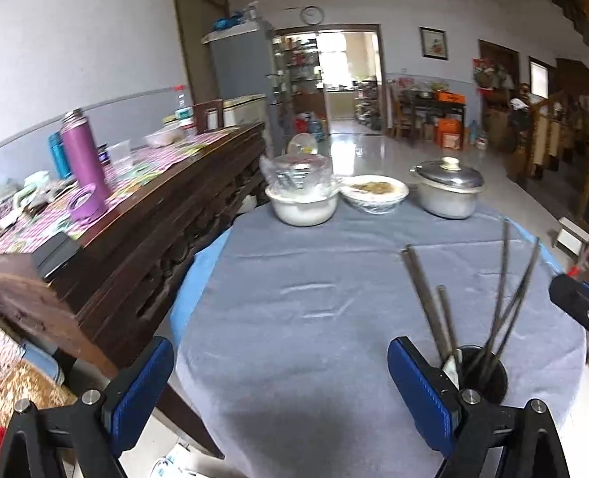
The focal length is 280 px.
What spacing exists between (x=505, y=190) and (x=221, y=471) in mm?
3232

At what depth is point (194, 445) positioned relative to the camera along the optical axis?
1.861 ft

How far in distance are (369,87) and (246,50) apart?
271.4 cm

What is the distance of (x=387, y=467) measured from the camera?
0.211m

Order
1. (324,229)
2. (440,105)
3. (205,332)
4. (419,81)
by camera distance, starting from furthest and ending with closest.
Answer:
1. (419,81)
2. (440,105)
3. (324,229)
4. (205,332)

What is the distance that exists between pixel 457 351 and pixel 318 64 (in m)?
4.944

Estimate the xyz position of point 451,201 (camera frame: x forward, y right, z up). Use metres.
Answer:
(0.606, 0.394, 0.101)

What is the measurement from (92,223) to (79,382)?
1172 mm

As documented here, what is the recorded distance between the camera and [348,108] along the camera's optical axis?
185.49 inches

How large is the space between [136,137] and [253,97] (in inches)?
42.49

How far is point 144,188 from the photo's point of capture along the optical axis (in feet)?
1.487

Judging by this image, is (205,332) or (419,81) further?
(419,81)

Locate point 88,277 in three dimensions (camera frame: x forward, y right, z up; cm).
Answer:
(29.1, -27.5, -4.6)

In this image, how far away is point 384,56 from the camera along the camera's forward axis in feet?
12.148

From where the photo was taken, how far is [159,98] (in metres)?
1.803

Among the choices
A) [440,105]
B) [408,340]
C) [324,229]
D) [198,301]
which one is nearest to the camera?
[408,340]

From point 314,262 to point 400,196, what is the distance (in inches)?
14.15

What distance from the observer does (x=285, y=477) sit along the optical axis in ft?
0.712

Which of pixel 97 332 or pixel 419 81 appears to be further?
pixel 419 81

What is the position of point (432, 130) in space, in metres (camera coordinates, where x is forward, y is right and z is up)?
(3.888, 2.288, 1.820)

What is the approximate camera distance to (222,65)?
2.587m

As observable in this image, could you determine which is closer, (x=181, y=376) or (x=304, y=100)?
(x=181, y=376)

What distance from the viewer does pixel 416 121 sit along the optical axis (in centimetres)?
387.6
